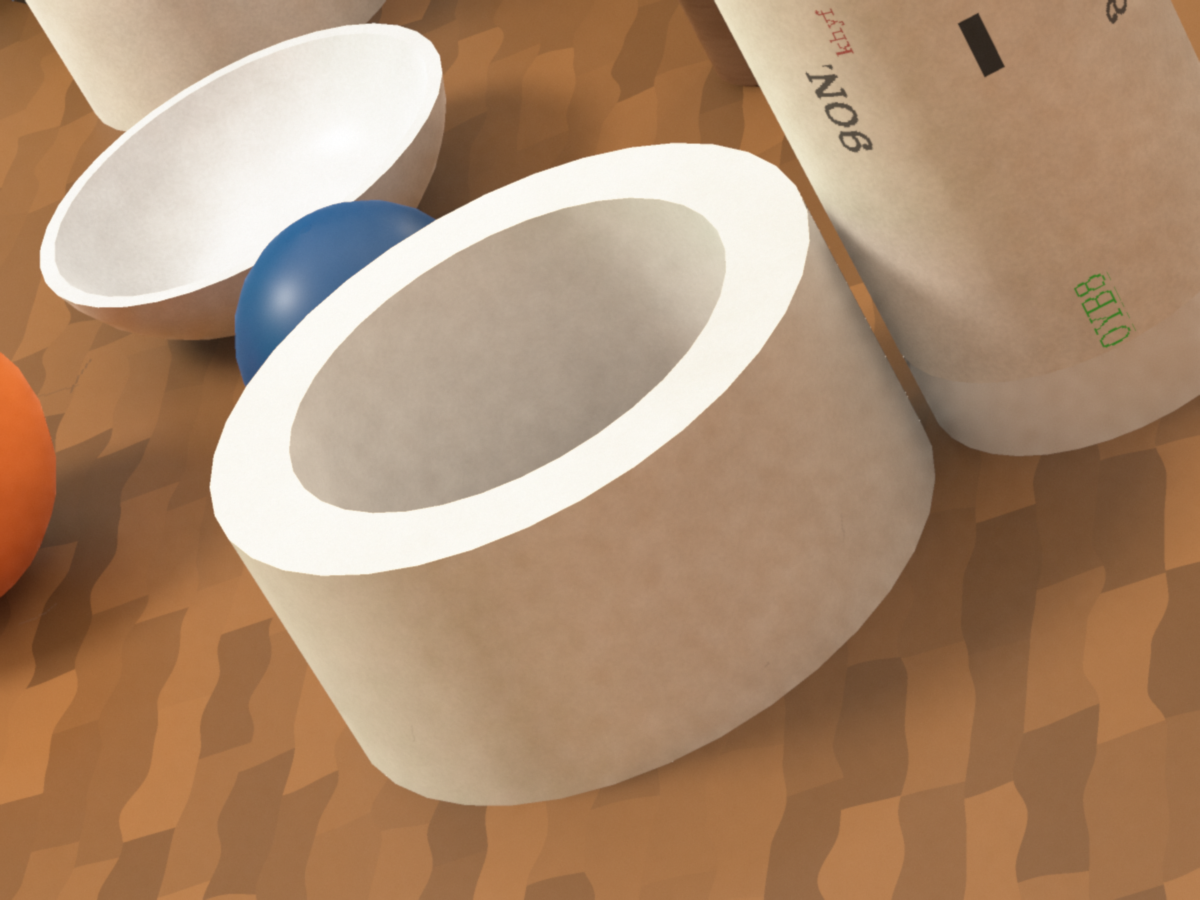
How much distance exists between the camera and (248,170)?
0.912 meters

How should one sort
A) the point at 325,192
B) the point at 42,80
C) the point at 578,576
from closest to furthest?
the point at 578,576
the point at 325,192
the point at 42,80

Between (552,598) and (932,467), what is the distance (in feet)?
0.255

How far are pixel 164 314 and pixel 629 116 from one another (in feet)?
0.317

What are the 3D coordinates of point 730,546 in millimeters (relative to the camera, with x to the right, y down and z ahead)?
(19, 14, 692)

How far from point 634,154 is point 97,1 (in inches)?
8.81

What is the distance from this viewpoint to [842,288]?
0.719m

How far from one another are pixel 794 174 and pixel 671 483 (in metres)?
0.157

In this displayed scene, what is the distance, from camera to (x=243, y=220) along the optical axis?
0.906 metres

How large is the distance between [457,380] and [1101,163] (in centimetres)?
12.5

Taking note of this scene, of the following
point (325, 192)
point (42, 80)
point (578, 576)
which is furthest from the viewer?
point (42, 80)

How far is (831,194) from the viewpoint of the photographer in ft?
2.333

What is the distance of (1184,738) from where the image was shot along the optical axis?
2.138 feet

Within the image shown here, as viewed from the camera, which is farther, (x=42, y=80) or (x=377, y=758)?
(x=42, y=80)

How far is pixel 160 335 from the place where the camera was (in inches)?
33.99

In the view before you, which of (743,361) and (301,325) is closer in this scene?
(743,361)

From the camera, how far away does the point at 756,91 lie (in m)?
0.861

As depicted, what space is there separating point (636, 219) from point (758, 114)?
0.362 feet

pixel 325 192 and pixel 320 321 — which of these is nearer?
pixel 320 321

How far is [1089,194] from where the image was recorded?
69.7cm

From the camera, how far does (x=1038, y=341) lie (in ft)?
2.326

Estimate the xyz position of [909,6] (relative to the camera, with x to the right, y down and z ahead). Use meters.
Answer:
(0.045, -0.064, 0.677)

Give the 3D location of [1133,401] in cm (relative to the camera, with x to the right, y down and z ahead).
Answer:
(8.2, -0.7, 71.5)
